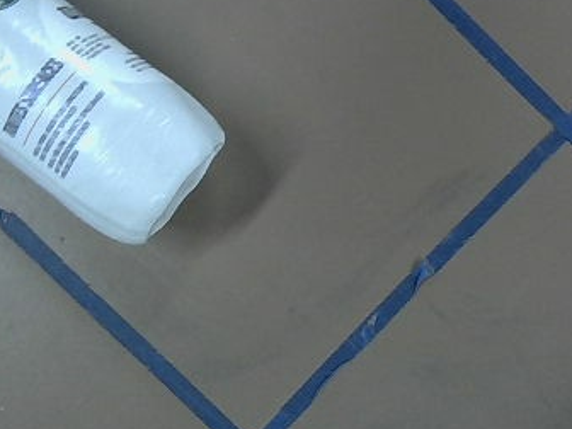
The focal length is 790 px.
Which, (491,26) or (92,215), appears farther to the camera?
(491,26)

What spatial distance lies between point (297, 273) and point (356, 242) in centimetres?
3.5

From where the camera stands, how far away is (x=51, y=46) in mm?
340

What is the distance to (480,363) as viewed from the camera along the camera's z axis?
41.7 cm

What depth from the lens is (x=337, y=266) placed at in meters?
0.414

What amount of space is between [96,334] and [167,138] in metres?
0.125

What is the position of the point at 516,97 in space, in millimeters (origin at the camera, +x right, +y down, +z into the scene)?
(123, -62, 414)

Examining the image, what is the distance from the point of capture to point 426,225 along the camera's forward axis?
415 millimetres

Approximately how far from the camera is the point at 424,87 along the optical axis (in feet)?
1.355

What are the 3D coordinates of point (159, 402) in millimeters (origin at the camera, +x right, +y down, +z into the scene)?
(-66, 97, 413)

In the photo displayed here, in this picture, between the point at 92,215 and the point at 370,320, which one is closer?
the point at 92,215

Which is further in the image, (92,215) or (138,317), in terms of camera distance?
(138,317)

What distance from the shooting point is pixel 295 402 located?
415mm

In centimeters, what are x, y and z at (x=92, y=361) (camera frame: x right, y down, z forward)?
(-9.9, 7.6, 41.2)

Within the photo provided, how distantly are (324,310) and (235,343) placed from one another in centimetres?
4.9

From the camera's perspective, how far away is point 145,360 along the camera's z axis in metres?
0.412

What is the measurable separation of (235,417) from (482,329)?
0.138m

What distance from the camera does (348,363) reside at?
415mm

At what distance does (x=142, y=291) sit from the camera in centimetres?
41.2

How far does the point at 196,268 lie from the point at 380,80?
5.42 inches

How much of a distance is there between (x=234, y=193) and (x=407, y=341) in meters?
0.120
